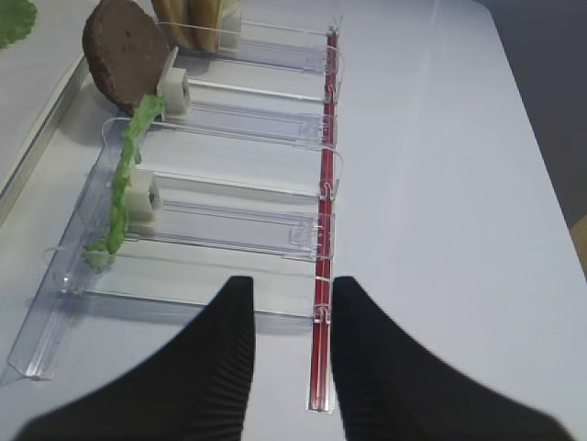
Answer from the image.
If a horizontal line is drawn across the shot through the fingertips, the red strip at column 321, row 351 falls below it.
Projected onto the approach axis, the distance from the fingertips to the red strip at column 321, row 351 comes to 130 millimetres.
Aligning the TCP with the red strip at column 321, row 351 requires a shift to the right.
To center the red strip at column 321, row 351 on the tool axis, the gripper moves 18 millimetres right and 125 millimetres down.
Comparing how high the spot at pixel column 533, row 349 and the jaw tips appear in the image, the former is lower.
